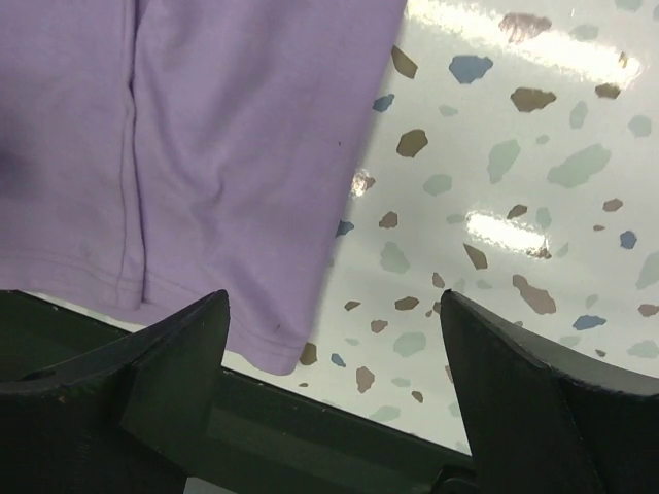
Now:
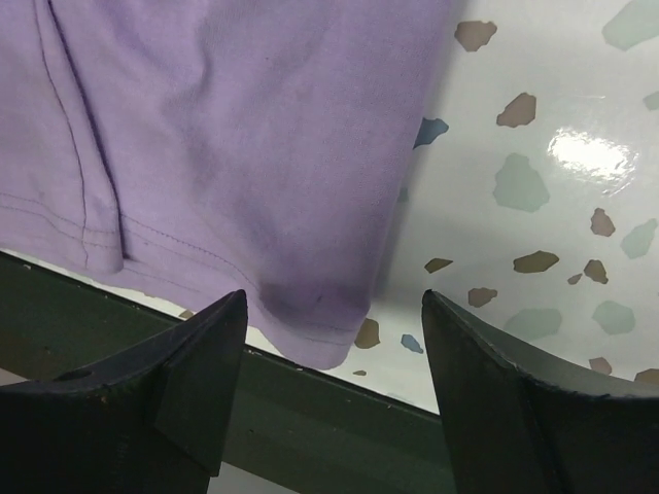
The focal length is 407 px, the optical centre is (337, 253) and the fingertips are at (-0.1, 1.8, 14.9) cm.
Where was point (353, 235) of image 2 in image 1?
[301, 285]
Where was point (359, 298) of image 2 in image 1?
[305, 325]
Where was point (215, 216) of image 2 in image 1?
[214, 273]
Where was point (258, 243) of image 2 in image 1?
[241, 290]
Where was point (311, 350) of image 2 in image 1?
[271, 360]
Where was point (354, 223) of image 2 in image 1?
[302, 278]
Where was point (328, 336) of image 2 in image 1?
[283, 351]
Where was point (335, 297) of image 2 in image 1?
[289, 324]
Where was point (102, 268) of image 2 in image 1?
[127, 306]
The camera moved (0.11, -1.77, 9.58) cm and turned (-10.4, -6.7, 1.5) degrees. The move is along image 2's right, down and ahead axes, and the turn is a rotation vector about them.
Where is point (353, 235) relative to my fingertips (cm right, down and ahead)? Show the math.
In image 1: (301, 285)
Lens distortion: small, but the shift is too small to rely on once the turn is undone
Estimated depth ~ 14.4 cm
Right of the camera = (x - centre x) * depth / focal length = (353 - 337) * 14.4 / 407 = 0.6 cm
Down from the camera = (y - centre y) * depth / focal length = (235 - 253) * 14.4 / 407 = -0.6 cm
From the fingertips = (right, down, depth) - fingertips = (0.6, -0.6, 14.4) - (-0.1, 1.8, 14.9) = (0.7, -2.4, -0.5) cm
Is that point where the fingertips would close? no
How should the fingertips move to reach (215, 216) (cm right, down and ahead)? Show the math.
In image 1: (214, 273)
Lens distortion: small
With the camera's turn undone = (214, 273) rotated by (10.4, 6.7, -1.5) degrees = (263, 202)
Disparity in x = 263 - 215 = 48 px
Pixels from centre = 263 - 337 = -74 px
Depth = (focal length * move right - pixels from centre * move ahead) / disparity = (407 * 0.11 - (-74) * 9.58) / 48 = (44.77 - (-708.92)) / 48 = 753.69 / 48 = 15.7 cm
Right of the camera = (x - centre x) * depth / focal length = (215 - 337) * 15.7 / 407 = -4.7 cm
Down from the camera = (y - centre y) * depth / focal length = (216 - 253) * 15.7 / 407 = -1.4 cm
From the fingertips = (right, down, depth) - fingertips = (-4.7, -1.4, 15.7) - (-0.1, 1.8, 14.9) = (-4.6, -3.2, 0.8) cm
Is that point where the fingertips would close? no
